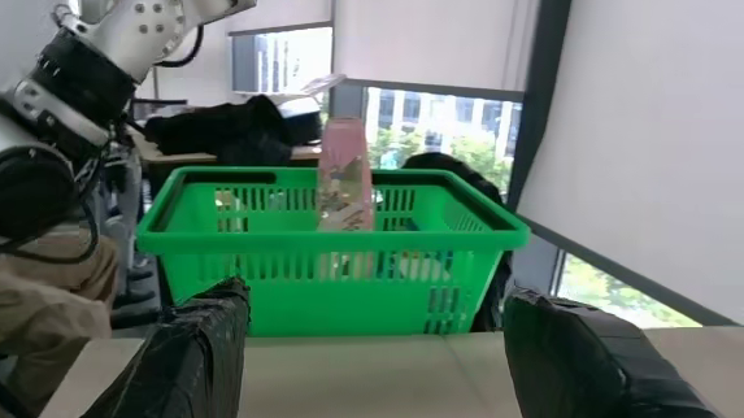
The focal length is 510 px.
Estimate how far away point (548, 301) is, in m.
0.09
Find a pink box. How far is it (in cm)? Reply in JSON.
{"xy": [344, 177], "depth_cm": 62.2}
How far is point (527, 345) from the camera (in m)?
0.09
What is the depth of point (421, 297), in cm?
57.0
